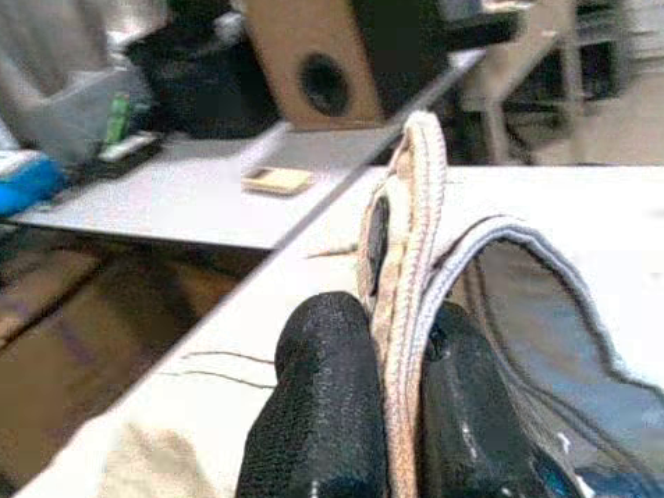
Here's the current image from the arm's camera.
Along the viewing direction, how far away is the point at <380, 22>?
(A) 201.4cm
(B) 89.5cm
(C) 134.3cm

B

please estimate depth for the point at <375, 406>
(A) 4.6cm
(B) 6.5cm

B

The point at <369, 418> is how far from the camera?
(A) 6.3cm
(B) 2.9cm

A

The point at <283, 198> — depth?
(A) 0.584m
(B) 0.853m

B

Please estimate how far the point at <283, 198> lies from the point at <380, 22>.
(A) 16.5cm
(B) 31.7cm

B

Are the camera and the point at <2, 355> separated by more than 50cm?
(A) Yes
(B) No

A

